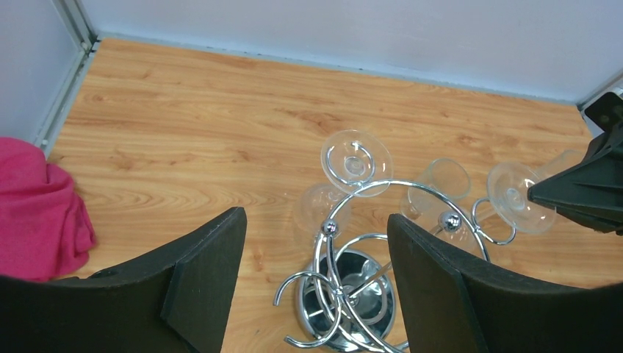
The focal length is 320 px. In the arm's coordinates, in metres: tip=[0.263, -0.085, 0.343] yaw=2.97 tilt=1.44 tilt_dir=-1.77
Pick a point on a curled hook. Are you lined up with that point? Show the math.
Curled hook: at (289, 337)
Where the gripper would land if it went straight down: (266, 322)
Offset right in the picture ≈ 0.030 m
Offset up in the picture ≈ -0.018 m
Picture right, in the arm's axes = (cos(yaw), sin(yaw)) = (cos(2.97), sin(2.97)) = (-0.985, 0.171)
Picture up, in the arm's axes = (-sin(yaw), cos(yaw)) = (-0.171, -0.985)
Move = offset right × picture right + offset up × picture up = 0.030 × (-0.985, 0.171) + (-0.018) × (-0.171, -0.985) = (-0.026, 0.023) m
New position = tip + move = (0.263, -0.085) + (-0.026, 0.023) = (0.237, -0.062) m
Distance to move = √((-0.026)² + 0.023²) = 0.035 m
Lined up (within 0.02 m)? 0.035 ≥ 0.02, so no
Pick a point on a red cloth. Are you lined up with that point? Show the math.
Red cloth: at (46, 228)
Where the gripper would land if it went straight down: (266, 322)
Offset right in the picture ≈ -0.286 m
Offset up in the picture ≈ 0.088 m
Picture right, in the arm's axes = (cos(yaw), sin(yaw)) = (cos(2.97), sin(2.97)) = (-0.985, 0.171)
Picture up, in the arm's axes = (-sin(yaw), cos(yaw)) = (-0.171, -0.985)
Move = offset right × picture right + offset up × picture up = -0.286 × (-0.985, 0.171) + 0.088 × (-0.171, -0.985) = (0.267, -0.136) m
New position = tip + move = (0.263, -0.085) + (0.267, -0.136) = (0.530, -0.221) m
Distance to move = √(0.267² + (-0.136)²) = 0.300 m
Lined up (within 0.02 m)? 0.300 ≥ 0.02, so no
